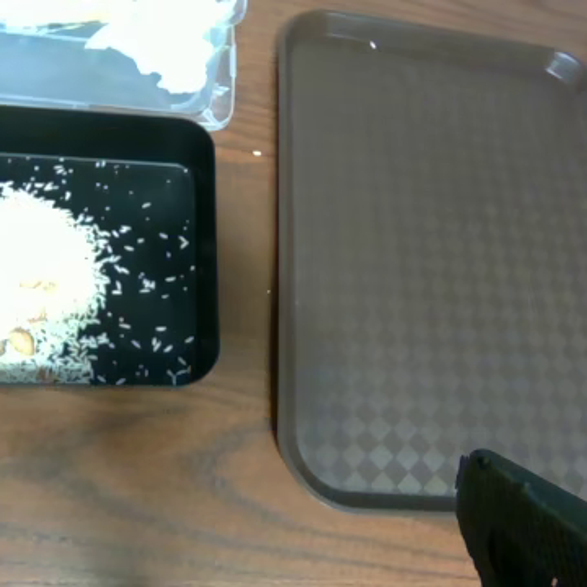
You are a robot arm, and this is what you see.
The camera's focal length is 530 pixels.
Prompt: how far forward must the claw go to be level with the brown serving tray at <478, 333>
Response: 0.256 m

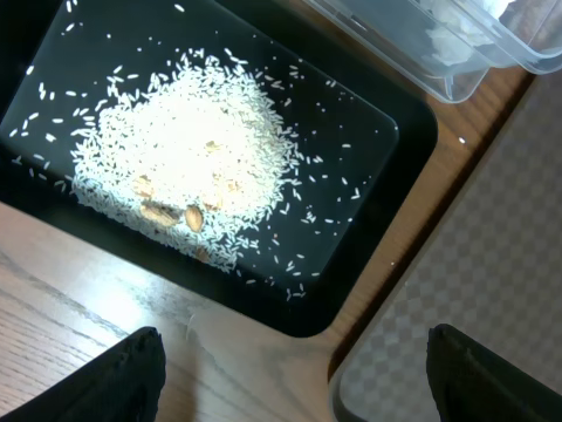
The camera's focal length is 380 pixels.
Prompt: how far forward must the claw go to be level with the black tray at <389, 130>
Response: 0.223 m

